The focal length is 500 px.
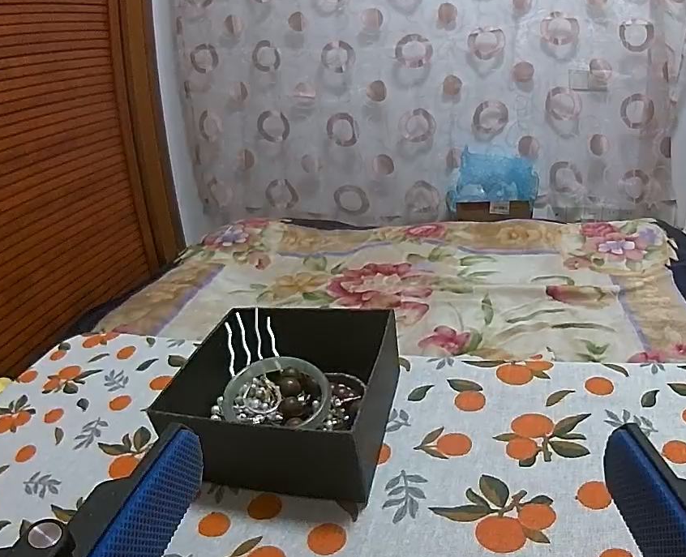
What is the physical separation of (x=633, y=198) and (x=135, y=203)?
190.6cm

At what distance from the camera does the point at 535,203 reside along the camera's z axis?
1.989 m

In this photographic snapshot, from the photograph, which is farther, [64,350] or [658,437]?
[64,350]

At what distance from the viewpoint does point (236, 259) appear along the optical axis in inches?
54.67

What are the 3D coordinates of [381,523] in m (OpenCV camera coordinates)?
(0.018, 0.132, 0.248)

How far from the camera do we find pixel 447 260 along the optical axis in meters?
1.285

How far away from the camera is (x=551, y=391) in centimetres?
32.1

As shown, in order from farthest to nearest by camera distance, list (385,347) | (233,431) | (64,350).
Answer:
(64,350), (385,347), (233,431)

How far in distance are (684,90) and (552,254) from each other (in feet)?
4.062

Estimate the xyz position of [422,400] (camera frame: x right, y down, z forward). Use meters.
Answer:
(0.054, 0.085, 0.337)

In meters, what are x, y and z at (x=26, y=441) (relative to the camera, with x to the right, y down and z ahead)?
(-0.268, 0.131, 0.340)

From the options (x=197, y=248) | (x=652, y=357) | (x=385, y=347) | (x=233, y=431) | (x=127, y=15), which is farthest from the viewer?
(x=197, y=248)

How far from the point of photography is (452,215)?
2.039 metres

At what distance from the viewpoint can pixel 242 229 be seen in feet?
5.076

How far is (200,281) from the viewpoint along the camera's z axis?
48.89 inches

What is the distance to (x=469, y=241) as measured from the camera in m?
1.364

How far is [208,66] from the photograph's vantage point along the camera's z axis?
7.010 ft

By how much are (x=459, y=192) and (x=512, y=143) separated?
0.316m

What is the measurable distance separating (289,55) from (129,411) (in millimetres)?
1994

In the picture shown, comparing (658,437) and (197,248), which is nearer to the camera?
(658,437)

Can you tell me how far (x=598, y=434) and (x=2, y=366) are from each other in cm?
108.0

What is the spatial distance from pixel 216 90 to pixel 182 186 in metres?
0.491

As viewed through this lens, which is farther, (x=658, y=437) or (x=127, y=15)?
(x=127, y=15)
